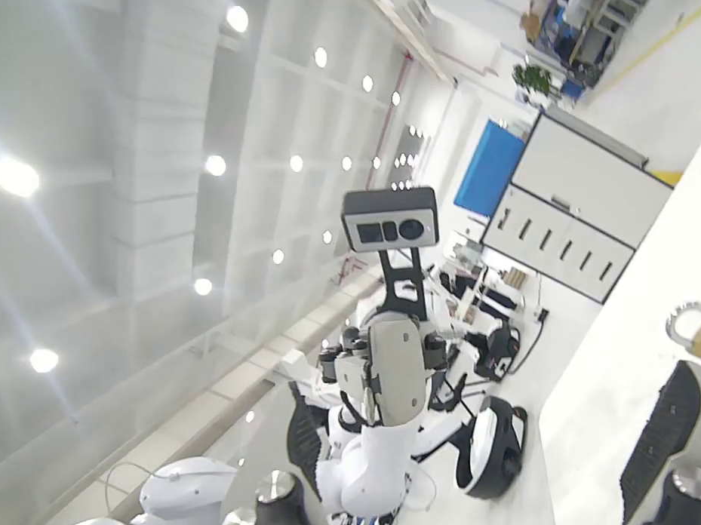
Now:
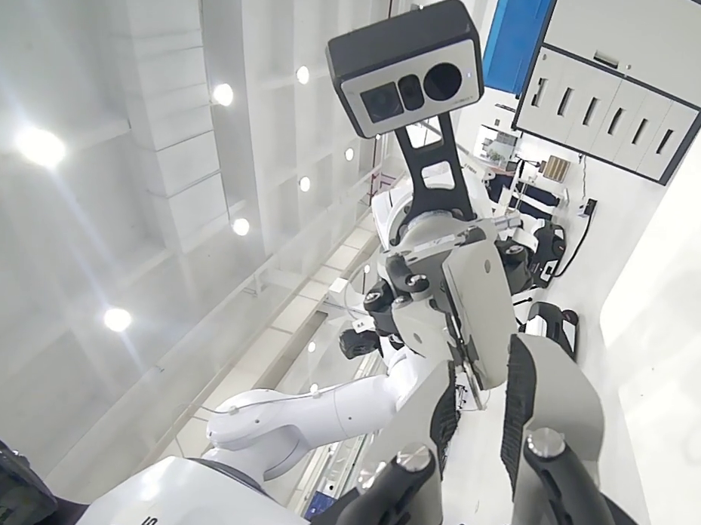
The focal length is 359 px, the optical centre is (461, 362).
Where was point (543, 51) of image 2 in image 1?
[510, 188]
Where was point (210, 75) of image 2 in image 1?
[206, 146]
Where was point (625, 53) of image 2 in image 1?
[576, 199]
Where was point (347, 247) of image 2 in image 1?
[309, 321]
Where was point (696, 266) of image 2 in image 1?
[609, 385]
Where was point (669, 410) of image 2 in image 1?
[588, 505]
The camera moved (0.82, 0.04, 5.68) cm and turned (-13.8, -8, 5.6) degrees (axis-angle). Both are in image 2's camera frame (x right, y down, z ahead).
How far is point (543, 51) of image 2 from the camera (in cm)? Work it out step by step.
Match in image 1: (510, 188)
Lens distortion: too large to triangulate
Estimated depth ≈ 170.5 cm
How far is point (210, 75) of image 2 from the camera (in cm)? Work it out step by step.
Match in image 1: (206, 146)
Lens distortion: too large to triangulate
Estimated depth ≈ 299.4 cm
